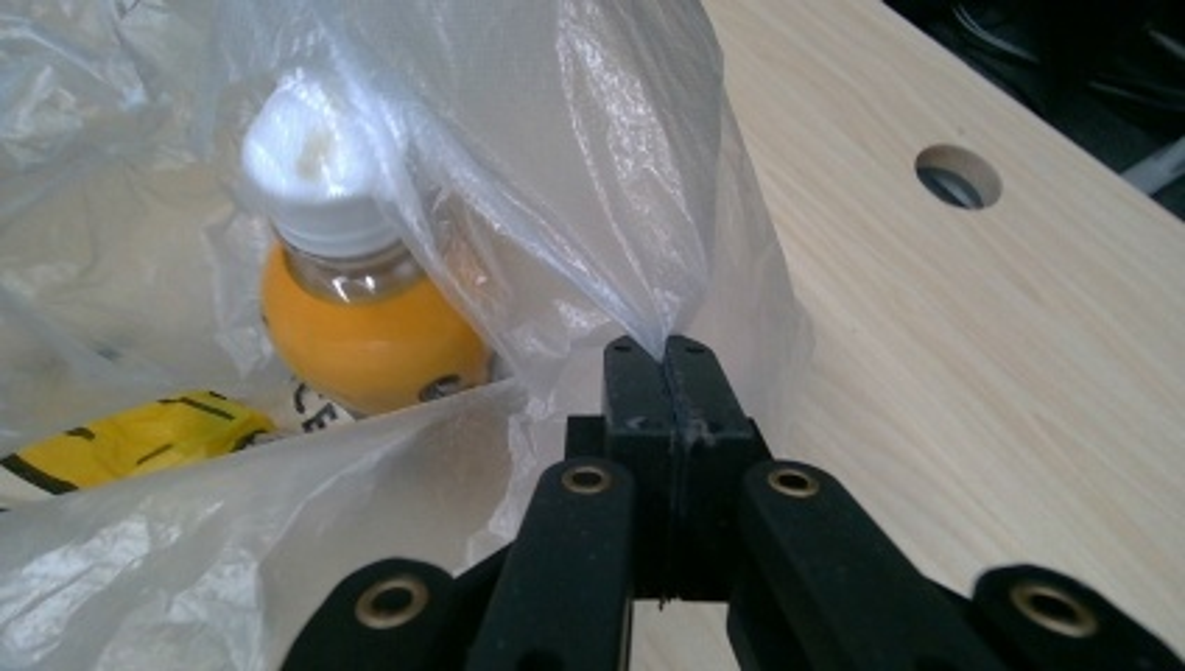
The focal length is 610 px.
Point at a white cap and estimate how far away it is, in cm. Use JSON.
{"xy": [311, 169], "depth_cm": 8.6}
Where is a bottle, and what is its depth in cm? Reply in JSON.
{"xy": [373, 339], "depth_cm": 13.2}
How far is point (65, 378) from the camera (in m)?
0.263
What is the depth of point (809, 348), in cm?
28.7
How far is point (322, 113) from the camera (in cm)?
8.7
